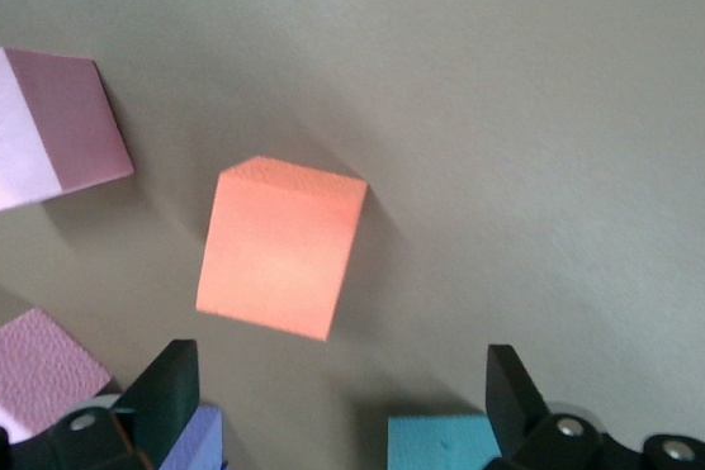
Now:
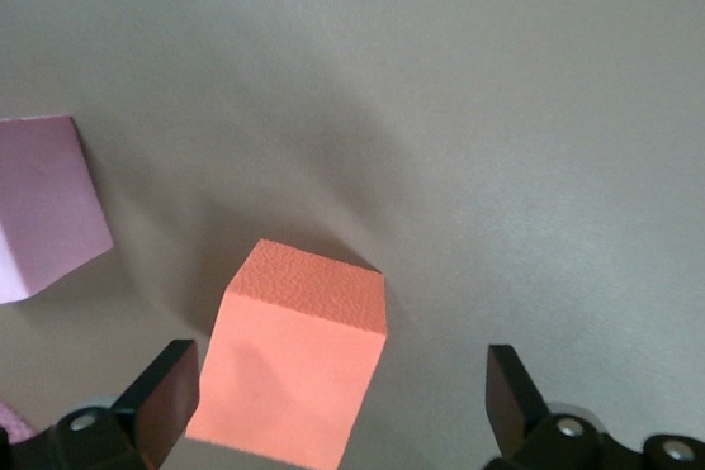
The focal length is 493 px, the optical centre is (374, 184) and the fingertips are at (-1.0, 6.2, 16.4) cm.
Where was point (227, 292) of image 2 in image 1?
[222, 175]
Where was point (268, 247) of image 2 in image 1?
[263, 159]
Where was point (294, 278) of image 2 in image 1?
[283, 174]
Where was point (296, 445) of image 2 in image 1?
[289, 312]
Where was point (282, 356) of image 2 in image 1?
[271, 229]
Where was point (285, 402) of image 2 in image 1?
[277, 273]
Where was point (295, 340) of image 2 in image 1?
[281, 214]
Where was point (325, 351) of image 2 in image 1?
[307, 222]
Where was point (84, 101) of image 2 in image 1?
[104, 49]
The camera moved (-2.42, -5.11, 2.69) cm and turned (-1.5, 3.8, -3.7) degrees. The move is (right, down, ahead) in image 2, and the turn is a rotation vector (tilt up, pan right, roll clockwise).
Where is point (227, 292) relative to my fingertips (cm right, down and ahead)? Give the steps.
Same point in image 1: (222, 175)
Lens distortion: small
Corrected for the turn = (222, 175) rotated by (1.5, -3.8, 3.7) degrees = (187, 151)
Disparity in y = 151 − 292 = -141 px
Pixels from centre = 151 − 184 = -33 px
Depth = (focal length × move down − pixels from centre × move ahead) / disparity = (493 × (-5.11) − (-33) × 2.69) / (-141) = (-2519.23 − (-88.77)) / (-141) = -2430.46 / (-141) = 17.2 cm
Right of the camera = (x − centre x) × depth / focal length = (227 − 374) × 17.2 / 493 = -5.1 cm
Down from the camera = (y − centre y) × depth / focal length = (292 − 184) × 17.2 / 493 = 3.8 cm
Offset = (right, down, depth) − fingertips = (-5.1, 3.8, 17.2) − (-1.0, 6.2, 16.4) = (-4.1, -2.4, 0.8) cm
Between the fingers? no
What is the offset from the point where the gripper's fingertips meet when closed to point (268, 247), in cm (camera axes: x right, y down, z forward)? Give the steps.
Same point in image 1: (263, 159)
Lens distortion: small
Corrected for the turn = (263, 159) rotated by (1.5, -3.8, 3.7) degrees = (230, 137)
Disparity in y = 137 − 247 = -110 px
Pixels from centre = 137 − 184 = -47 px
Depth = (focal length × move down − pixels from centre × move ahead) / disparity = (493 × (-5.11) − (-47) × 2.69) / (-110) = (-2519.23 − (-126.43)) / (-110) = -2392.8 / (-110) = 21.8 cm
Right of the camera = (x − centre x) × depth / focal length = (268 − 374) × 21.8 / 493 = -4.7 cm
Down from the camera = (y − centre y) × depth / focal length = (247 − 184) × 21.8 / 493 = 2.8 cm
Offset = (right, down, depth) − fingertips = (-4.7, 2.8, 21.8) − (-1.0, 6.2, 16.4) = (-3.7, -3.4, 5.4) cm
Between the fingers? no
